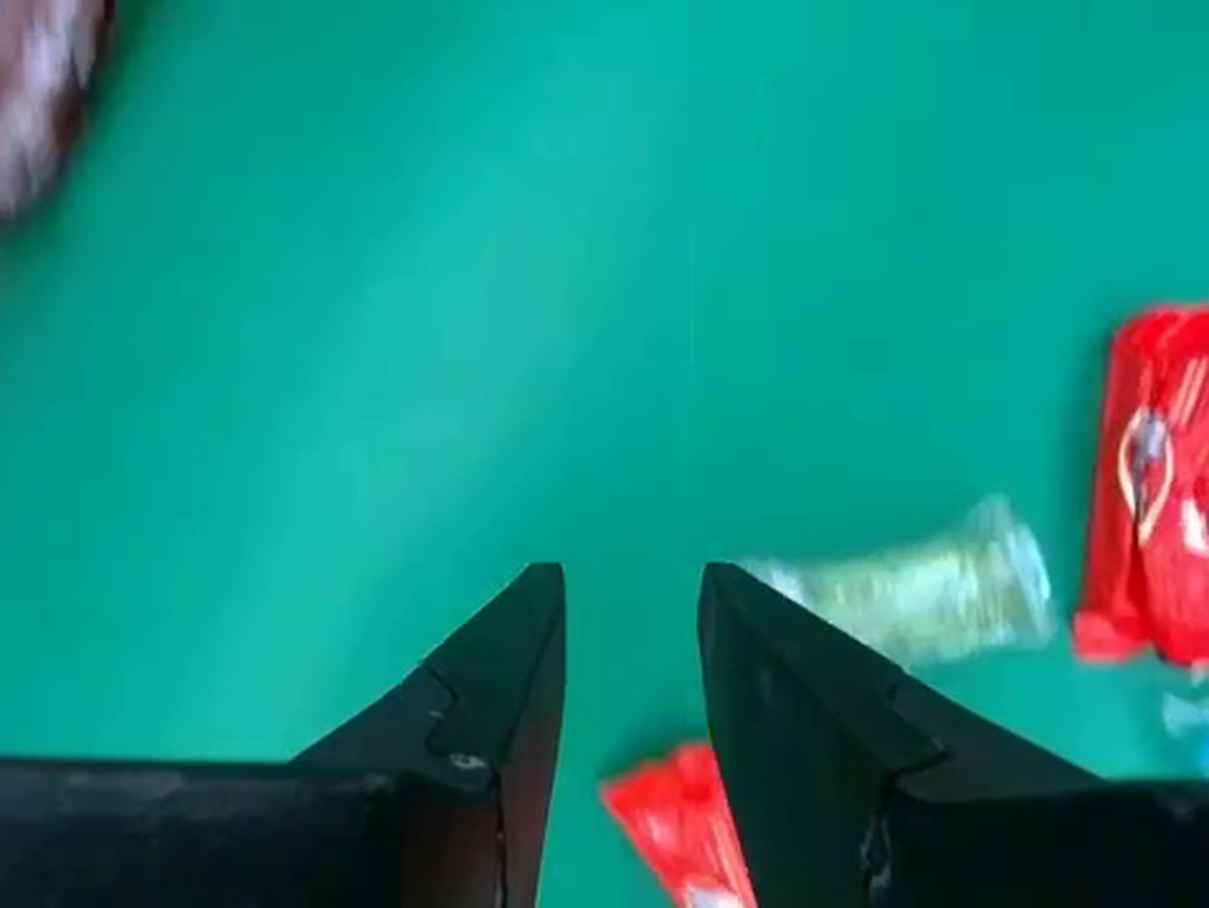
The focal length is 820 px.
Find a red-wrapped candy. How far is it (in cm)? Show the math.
Position in the image: (1192, 348)
Endpoints: (1147, 648), (1198, 304)
Size in the image = √((1198 - 1147)² + (648 - 304)²) = 348 px
Real size ≈ 8.6 cm
Depth = focal length · real size / size in the image = 820 · 8.6 / 348 = 20.3 cm
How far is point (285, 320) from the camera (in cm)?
21.7
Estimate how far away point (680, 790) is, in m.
0.198
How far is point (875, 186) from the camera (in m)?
0.220
